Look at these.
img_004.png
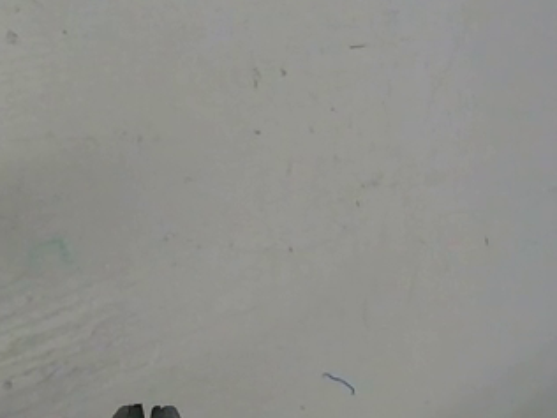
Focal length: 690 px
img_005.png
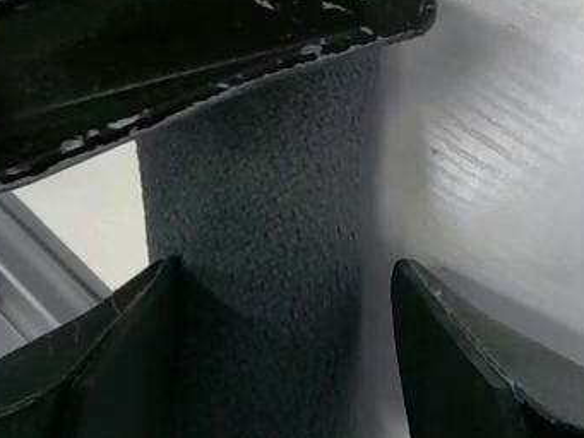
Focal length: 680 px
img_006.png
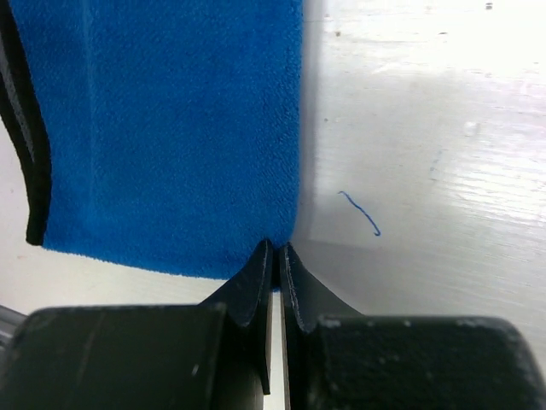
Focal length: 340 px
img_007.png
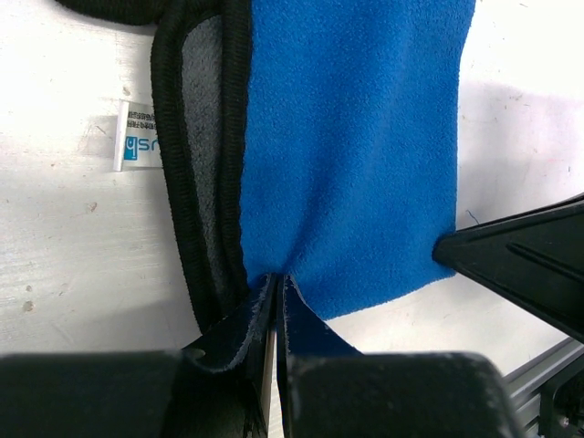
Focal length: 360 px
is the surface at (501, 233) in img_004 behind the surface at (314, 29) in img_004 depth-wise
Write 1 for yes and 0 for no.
1
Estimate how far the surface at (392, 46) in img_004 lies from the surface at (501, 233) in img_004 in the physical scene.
~5.3 inches
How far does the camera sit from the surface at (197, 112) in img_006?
~5.5 inches
